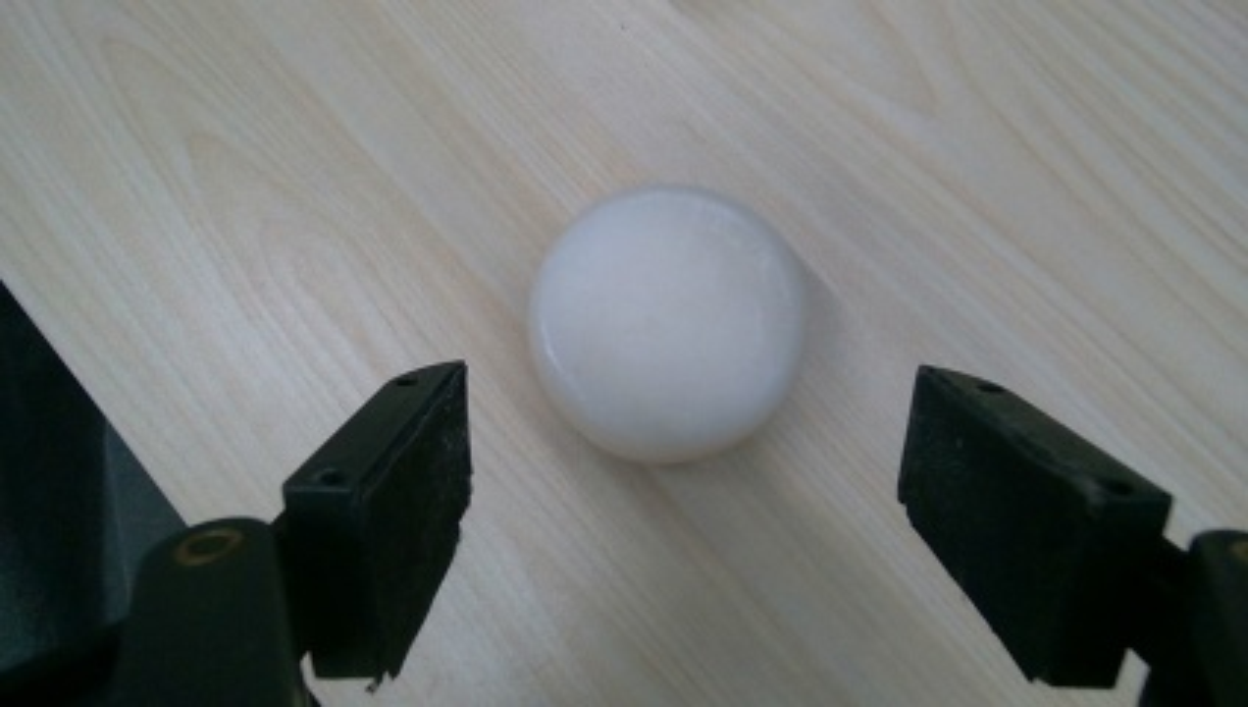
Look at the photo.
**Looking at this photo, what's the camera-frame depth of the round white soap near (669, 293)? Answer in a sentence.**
The z-distance from the camera to the round white soap near (669, 293) is 144 millimeters.

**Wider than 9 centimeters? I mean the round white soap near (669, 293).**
No

